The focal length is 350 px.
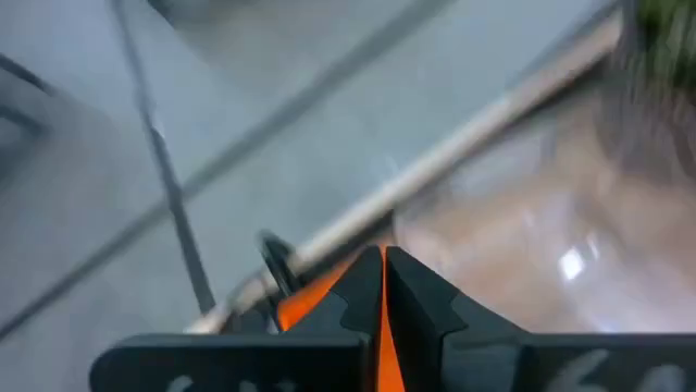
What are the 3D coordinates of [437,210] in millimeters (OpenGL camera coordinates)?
(88, -12, -360)

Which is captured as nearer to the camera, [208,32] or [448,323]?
[448,323]

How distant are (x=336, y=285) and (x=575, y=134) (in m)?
0.354

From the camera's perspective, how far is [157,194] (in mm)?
1565

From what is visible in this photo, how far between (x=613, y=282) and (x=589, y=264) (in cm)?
2.1

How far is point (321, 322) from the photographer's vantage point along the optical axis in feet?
0.202

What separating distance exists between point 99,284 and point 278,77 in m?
1.178

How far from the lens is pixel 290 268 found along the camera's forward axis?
15.08 inches

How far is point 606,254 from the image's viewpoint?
29.2 cm

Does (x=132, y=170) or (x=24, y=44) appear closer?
(x=132, y=170)

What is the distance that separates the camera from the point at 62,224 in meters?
1.737

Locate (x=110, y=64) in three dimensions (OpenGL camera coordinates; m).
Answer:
(-1.492, 0.833, -2.158)

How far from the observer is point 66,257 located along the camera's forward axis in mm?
1639

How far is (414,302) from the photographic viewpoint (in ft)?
0.235

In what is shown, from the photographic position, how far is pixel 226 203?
4.459 ft

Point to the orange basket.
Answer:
(382, 326)

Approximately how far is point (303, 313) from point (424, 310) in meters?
0.282

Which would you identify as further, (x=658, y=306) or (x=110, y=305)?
(x=110, y=305)
